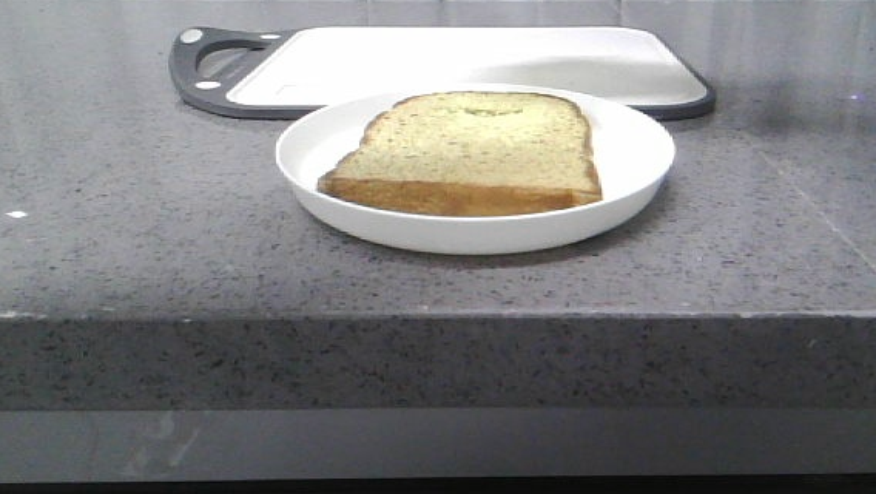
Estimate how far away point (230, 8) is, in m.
0.859
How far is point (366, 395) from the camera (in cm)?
27.1
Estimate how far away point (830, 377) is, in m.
0.268
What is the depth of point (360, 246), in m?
0.302
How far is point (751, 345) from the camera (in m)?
0.264
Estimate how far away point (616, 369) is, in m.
0.267
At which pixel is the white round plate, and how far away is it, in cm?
(636, 158), 37.7 cm
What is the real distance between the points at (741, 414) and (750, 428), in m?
0.008
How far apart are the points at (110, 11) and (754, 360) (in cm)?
83.0
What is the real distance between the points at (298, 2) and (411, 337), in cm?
67.1
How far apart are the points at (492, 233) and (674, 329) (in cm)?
7.2
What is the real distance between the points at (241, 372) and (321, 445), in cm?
5.6
